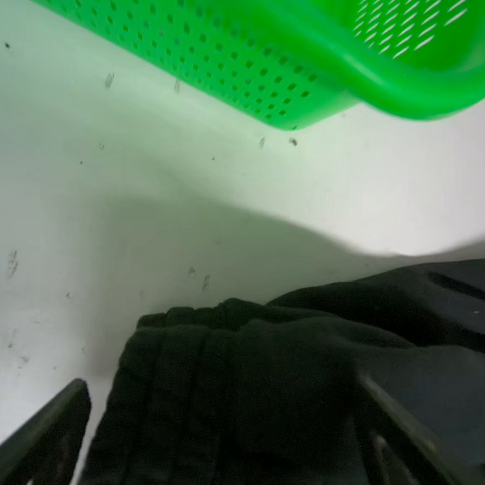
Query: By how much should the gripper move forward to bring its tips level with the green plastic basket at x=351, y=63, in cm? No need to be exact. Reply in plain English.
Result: 4 centimeters ahead.
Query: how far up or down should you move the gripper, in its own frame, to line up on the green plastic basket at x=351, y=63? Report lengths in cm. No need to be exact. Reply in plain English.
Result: The gripper should go 9 centimeters up.
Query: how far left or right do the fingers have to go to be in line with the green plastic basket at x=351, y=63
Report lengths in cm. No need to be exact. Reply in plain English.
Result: About 4 centimeters right.
